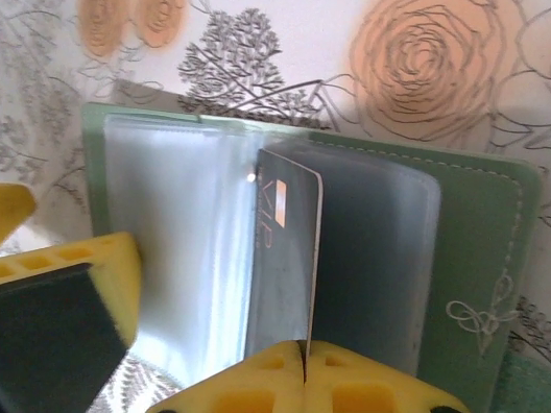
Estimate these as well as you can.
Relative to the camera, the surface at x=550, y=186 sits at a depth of 8 cm.
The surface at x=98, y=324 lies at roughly 13 cm from the camera.
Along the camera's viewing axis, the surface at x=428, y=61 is 9 cm out.
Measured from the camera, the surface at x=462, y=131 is 9 cm away.
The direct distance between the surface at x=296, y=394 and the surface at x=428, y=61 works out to 8 cm.
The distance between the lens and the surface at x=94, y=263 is 13 cm.
